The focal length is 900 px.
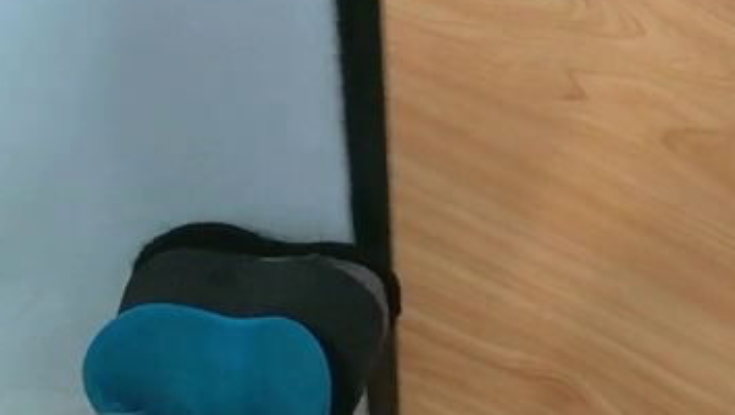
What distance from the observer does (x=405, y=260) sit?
0.825 feet

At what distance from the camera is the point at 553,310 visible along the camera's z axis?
25.1 centimetres

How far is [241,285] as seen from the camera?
4.40 inches

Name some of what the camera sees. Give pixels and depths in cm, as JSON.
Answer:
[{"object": "small blue eraser", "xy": [223, 401], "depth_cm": 11.1}]

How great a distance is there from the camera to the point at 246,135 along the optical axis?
104 millimetres

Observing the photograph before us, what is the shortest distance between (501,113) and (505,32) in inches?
0.98

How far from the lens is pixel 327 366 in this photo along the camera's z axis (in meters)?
0.11

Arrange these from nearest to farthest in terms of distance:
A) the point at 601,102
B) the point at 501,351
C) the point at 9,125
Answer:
the point at 9,125
the point at 501,351
the point at 601,102

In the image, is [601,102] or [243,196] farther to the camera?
[601,102]

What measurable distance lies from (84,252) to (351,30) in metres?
0.04

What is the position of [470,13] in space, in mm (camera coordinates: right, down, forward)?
(29, -56, 273)

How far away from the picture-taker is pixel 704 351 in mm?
252

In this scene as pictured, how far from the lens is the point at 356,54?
0.327ft

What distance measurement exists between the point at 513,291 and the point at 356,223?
14.2 cm

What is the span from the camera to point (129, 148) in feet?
0.33

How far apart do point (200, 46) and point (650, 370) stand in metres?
0.19

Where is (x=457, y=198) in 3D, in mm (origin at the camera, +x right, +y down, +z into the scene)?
(25, -2, 258)

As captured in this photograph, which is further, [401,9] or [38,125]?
[401,9]
